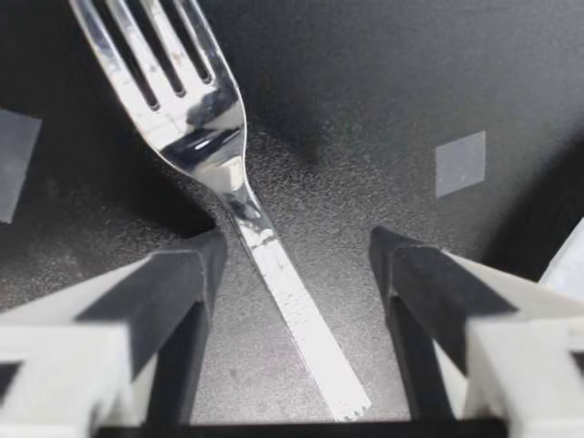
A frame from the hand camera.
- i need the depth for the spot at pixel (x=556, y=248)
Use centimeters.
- Around 21.5 centimetres.
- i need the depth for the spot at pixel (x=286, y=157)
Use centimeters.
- Around 16.2 centimetres.
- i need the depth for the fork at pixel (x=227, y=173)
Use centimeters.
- Around 15.2 centimetres.
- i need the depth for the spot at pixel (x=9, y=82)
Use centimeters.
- Around 12.7 centimetres.
